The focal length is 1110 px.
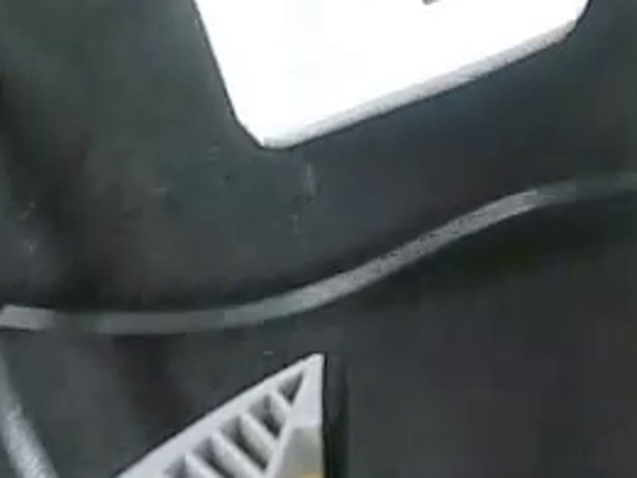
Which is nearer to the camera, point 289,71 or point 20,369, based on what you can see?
point 289,71

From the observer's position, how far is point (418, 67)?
0.145m

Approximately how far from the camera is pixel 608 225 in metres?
0.160

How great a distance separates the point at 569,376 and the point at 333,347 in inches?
1.38

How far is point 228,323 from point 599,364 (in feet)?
0.180

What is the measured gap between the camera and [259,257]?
0.164 meters

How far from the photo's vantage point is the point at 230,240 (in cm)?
16.4

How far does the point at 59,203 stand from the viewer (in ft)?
0.544

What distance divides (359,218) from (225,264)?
21 mm

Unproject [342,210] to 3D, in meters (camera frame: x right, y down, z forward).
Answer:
(0.004, -0.004, 0.163)

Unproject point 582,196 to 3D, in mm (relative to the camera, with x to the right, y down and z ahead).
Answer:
(39, -6, 160)

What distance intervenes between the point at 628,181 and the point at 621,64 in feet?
0.056

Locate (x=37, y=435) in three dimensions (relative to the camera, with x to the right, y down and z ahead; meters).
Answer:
(-0.041, 0.029, 0.167)

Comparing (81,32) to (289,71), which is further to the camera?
(81,32)

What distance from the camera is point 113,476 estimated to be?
16.7 centimetres

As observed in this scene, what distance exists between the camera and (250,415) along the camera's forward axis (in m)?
0.118

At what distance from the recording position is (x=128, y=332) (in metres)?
0.166

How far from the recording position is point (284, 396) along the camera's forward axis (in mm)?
124

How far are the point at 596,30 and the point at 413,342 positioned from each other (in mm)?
53
